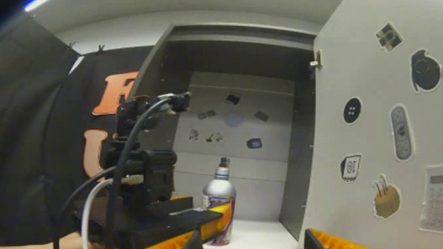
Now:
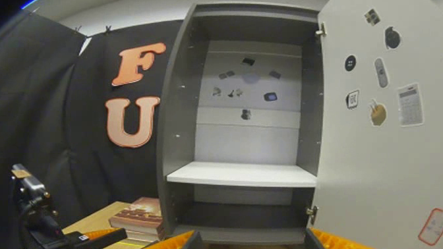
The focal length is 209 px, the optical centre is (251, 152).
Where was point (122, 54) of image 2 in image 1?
[108, 79]
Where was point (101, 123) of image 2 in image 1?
[79, 154]
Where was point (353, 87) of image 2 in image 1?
[352, 150]
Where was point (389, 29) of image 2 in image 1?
[419, 54]
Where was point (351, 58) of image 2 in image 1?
[353, 102]
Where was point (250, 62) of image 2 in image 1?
[234, 100]
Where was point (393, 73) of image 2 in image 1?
[421, 136]
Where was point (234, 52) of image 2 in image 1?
[217, 87]
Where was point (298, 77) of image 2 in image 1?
[289, 120]
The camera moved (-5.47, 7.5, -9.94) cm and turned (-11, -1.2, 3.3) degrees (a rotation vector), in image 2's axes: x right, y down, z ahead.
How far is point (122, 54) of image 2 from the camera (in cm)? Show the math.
Match in image 1: (108, 79)
Lens distortion: too large to triangulate
Depth ~ 77.8 cm
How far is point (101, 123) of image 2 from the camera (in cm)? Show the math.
Match in image 1: (79, 154)
Lens distortion: too large to triangulate
Depth ~ 80.3 cm
